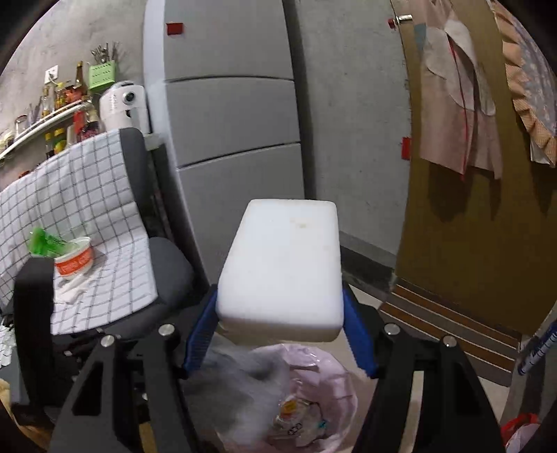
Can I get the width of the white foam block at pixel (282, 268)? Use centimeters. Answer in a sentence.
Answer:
The white foam block at pixel (282, 268) is roughly 6.7 cm across.
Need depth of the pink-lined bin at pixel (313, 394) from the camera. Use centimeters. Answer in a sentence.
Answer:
Measured from the camera, the pink-lined bin at pixel (313, 394) is 32.9 cm away.
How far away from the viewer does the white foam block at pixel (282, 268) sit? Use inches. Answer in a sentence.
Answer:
In this image, the depth of the white foam block at pixel (282, 268) is roughly 4.5 in.
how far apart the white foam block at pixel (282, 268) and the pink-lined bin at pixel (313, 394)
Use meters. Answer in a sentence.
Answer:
The straight-line distance between the white foam block at pixel (282, 268) and the pink-lined bin at pixel (313, 394) is 0.367 m.
